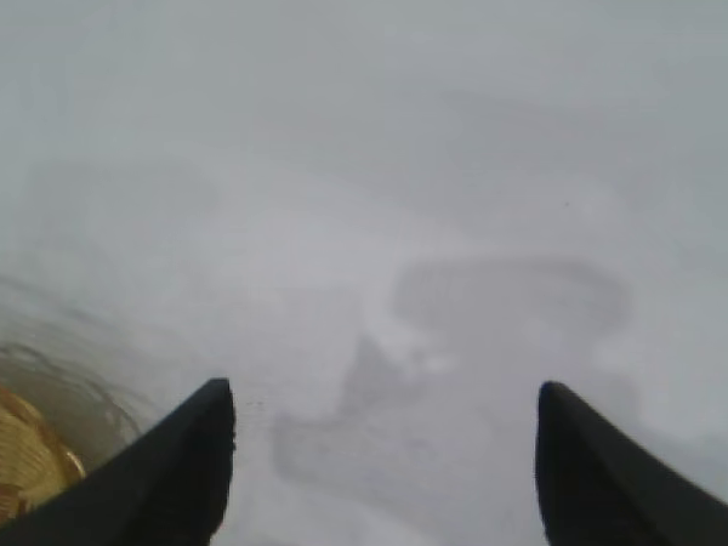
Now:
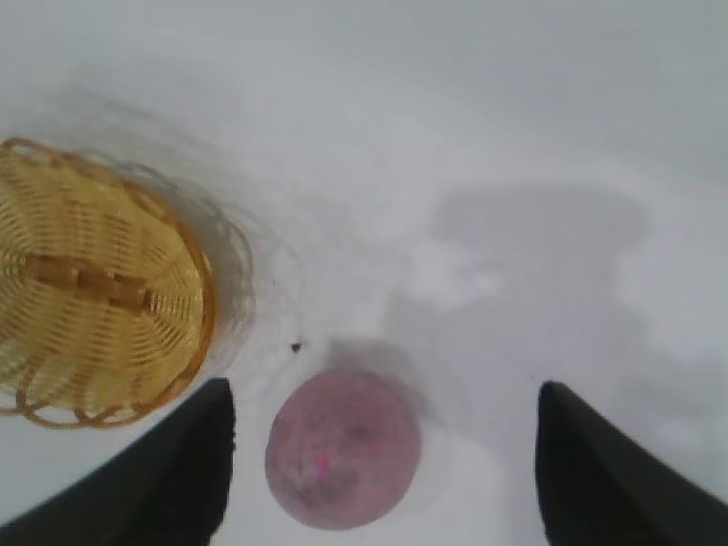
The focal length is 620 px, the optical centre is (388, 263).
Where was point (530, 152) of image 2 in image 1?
[450, 311]
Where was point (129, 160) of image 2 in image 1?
[8, 342]
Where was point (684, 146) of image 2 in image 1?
[614, 297]
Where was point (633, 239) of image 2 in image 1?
hidden
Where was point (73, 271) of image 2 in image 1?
out of view
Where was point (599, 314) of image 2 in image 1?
hidden
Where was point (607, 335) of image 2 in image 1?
hidden
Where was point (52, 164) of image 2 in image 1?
out of view
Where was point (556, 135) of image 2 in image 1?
[475, 291]
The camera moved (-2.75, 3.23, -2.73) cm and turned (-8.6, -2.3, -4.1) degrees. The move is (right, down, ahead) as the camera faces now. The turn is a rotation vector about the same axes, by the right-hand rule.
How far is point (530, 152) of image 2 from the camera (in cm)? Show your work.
Same point in image 1: (450, 311)
Lens distortion: small
With the camera's turn undone = (450, 311) rotated by (8.6, 2.3, 4.1) degrees = (475, 223)
Shift in y = 223 - 152 = 71 px
Pixels from centre = 223 - 263 = -40 px
Depth = (focal length * move down - pixels from centre * move ahead) / shift = (620 * 3.23 - (-40) * (-2.73)) / 71 = (2002.6 - 109.2) / 71 = 1893.4 / 71 = 26.7 cm
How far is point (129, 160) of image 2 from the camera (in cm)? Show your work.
Same point in image 1: (8, 342)
Lens distortion: small
With the camera's turn undone = (8, 342) rotated by (8.6, 2.3, 4.1) degrees = (42, 222)
Shift in x = 42 - 129 = -87 px
Pixels from centre = 42 - 388 = -346 px
Depth = (focal length * move right - pixels from centre * move ahead) / shift = (620 * (-2.75) - (-346) * (-2.73)) / (-87) = (-1705 - 944.58) / (-87) = -2649.58 / (-87) = 30.5 cm
